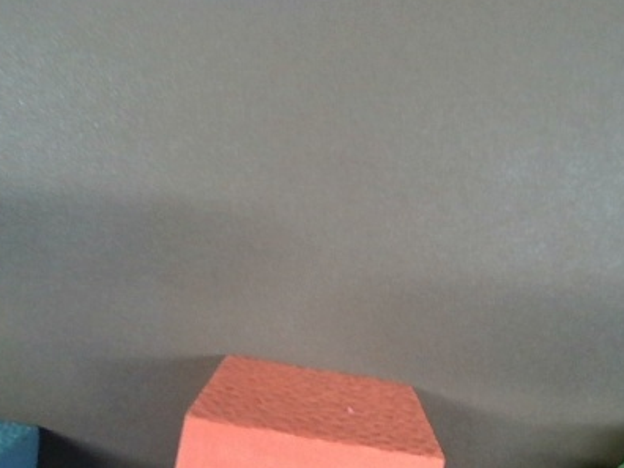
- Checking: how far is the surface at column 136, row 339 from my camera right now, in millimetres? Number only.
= 190
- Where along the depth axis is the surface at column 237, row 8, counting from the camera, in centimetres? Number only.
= 18.6
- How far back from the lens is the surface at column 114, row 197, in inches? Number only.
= 7.4
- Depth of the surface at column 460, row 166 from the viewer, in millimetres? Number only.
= 185
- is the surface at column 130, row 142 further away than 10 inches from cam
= No
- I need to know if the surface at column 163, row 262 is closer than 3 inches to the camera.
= No
